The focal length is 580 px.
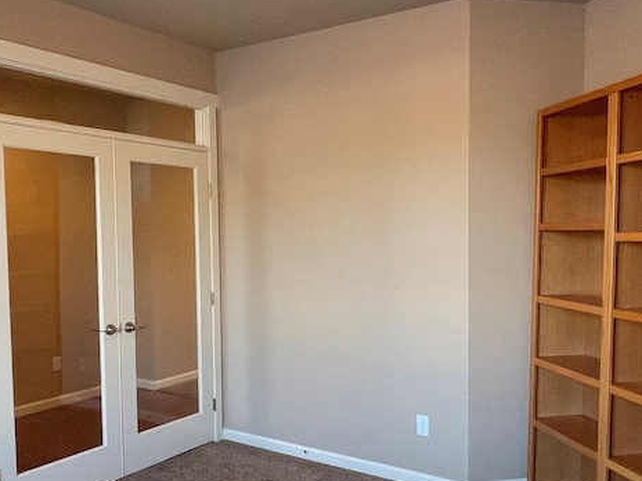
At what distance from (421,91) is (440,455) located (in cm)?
203

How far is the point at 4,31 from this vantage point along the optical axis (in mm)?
2936

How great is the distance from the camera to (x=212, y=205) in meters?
3.98

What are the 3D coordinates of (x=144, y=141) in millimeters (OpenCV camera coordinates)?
(-1060, -592, 3545)

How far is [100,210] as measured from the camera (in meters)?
3.32

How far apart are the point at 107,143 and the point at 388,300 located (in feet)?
6.03

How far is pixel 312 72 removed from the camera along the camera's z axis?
3620mm

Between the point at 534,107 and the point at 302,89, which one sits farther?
the point at 302,89

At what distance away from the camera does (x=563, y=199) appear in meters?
3.04

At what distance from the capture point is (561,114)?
2974 millimetres

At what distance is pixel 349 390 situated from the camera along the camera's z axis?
351 centimetres

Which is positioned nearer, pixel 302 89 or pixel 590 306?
pixel 590 306

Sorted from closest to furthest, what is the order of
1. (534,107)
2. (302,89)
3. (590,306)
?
1. (590,306)
2. (534,107)
3. (302,89)

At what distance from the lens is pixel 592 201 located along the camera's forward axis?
3061 mm

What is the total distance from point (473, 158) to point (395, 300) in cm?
91

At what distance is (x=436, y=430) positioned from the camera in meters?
3.18

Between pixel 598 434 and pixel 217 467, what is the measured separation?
222cm

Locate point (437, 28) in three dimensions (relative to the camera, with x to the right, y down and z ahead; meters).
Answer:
(0.63, -1.14, 3.15)

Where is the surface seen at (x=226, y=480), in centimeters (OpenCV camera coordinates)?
(-56, 142, 336)

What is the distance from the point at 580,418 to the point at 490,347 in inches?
23.7

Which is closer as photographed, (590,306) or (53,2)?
(590,306)

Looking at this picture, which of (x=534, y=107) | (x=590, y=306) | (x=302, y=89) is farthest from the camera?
(x=302, y=89)

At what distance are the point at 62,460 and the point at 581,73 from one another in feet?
11.6
